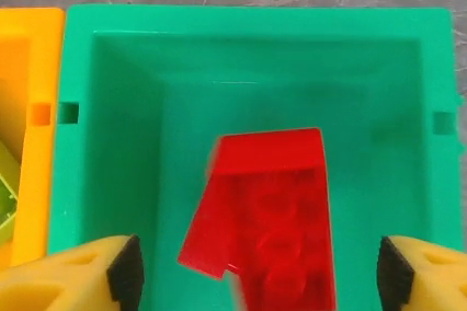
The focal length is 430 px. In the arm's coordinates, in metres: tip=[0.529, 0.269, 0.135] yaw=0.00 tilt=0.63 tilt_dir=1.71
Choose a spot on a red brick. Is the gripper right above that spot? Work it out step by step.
Red brick: pixel (271, 220)
Spot straight below the gripper: (277, 221)
Offset right in the picture ≈ -0.002 m
Offset up in the picture ≈ 0.000 m
Picture right, in the arm's axes = (cos(yaw), sin(yaw)) = (cos(0.00), sin(0.00)) = (1.000, 0.000)
Picture up, in the arm's axes = (-sin(yaw), cos(yaw)) = (0.000, 1.000)
Move = offset right × picture right + offset up × picture up = -0.002 × (1.000, 0.000) + 0.000 × (0.000, 1.000) = (-0.002, 0.000) m
New position = tip + move = (0.529, 0.269) + (-0.002, 0.000) = (0.527, 0.269) m
Length of the move = √((-0.002)² + 0.000²) = 0.002 m
Lined up (within 0.02 m)? 0.002 < 0.02, so yes
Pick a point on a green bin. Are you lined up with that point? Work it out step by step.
Green bin: pixel (79, 164)
Spot straight below the gripper: (277, 221)
Offset right in the picture ≈ -0.057 m
Offset up in the picture ≈ 0.020 m
Picture right, in the arm's axes = (cos(yaw), sin(yaw)) = (cos(0.00), sin(0.00)) = (1.000, 0.000)
Picture up, in the arm's axes = (-sin(yaw), cos(yaw)) = (0.000, 1.000)
Move = offset right × picture right + offset up × picture up = -0.057 × (1.000, 0.000) + 0.020 × (0.000, 1.000) = (-0.057, 0.020) m
New position = tip + move = (0.529, 0.269) + (-0.057, 0.020) = (0.472, 0.289) m
Length of the move = √((-0.057)² + 0.020²) = 0.060 m
Lined up (within 0.02 m)? 0.060 ≥ 0.02, so no
